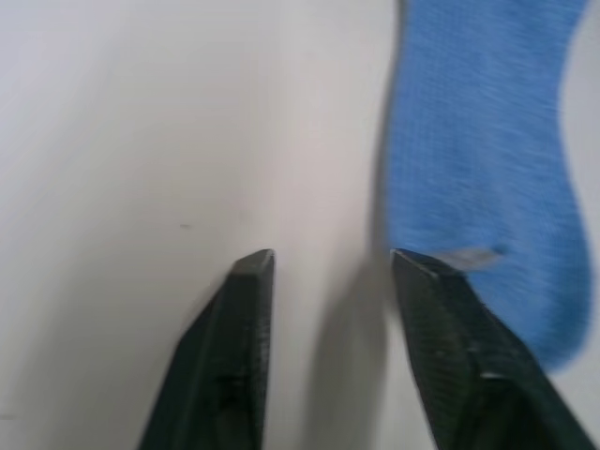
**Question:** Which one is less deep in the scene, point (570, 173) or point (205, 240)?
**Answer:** Point (205, 240)

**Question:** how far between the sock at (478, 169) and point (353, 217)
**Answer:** 51 mm

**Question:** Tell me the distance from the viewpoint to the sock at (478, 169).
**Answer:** 131 mm

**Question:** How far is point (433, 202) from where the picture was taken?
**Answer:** 120 mm

